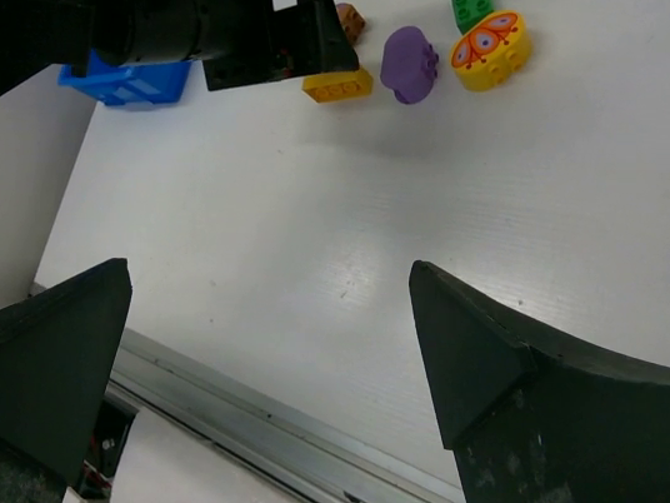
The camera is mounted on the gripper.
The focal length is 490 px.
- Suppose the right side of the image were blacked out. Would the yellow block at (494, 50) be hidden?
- Yes
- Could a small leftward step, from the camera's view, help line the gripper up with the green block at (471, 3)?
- No
